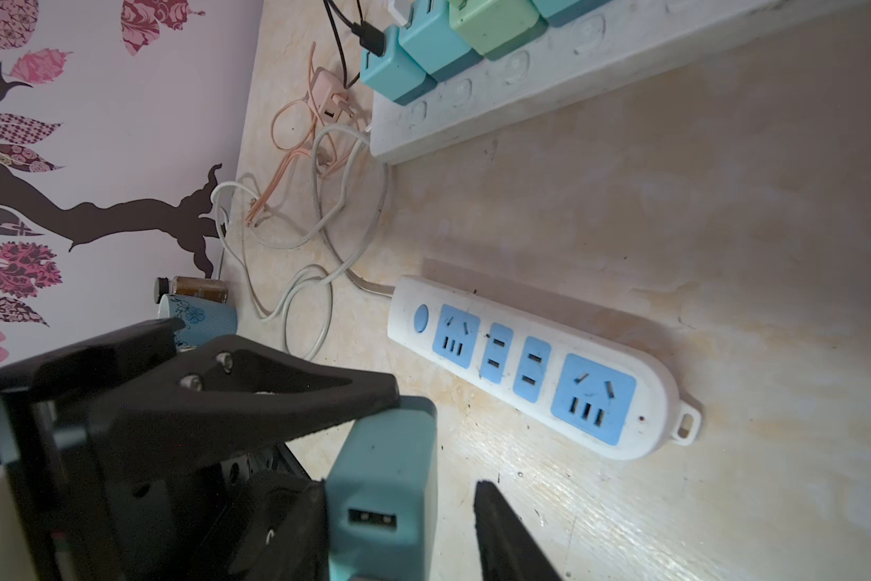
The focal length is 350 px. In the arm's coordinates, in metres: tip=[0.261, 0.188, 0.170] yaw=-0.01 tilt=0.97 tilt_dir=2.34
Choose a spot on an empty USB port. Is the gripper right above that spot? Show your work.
Empty USB port: at (372, 518)
Spot straight below the gripper: (393, 500)
Gap right in the picture: about -0.001 m
Gap up in the picture: about -0.002 m
Picture right, in the arm's axes = (cos(yaw), sin(yaw)) = (cos(-0.01), sin(-0.01)) = (1.000, -0.010)
Picture up, in the arm's axes = (-sin(yaw), cos(yaw)) = (0.010, 1.000)
Move = gap right * picture right + gap up * picture up = -0.001 * (1.000, -0.010) + (-0.002) * (0.010, 1.000) = (-0.001, -0.002) m
Target = tip + move = (0.261, 0.188) + (-0.001, -0.002) = (0.260, 0.186) m
Distance to move = sqrt((-0.001)^2 + (-0.002)^2) = 0.002 m
Lined up (within 0.02 m)? 0.002 < 0.02, so yes
